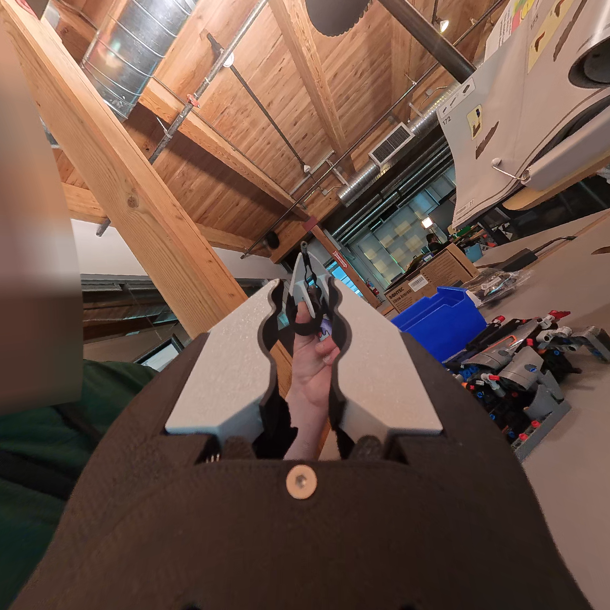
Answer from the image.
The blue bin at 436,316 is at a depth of 37 centimeters.
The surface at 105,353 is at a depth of 290 centimeters.
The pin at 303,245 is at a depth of 30 centimeters.
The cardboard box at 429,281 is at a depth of 91 centimeters.
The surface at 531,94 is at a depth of 26 centimeters.
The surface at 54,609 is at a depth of 4 centimeters.
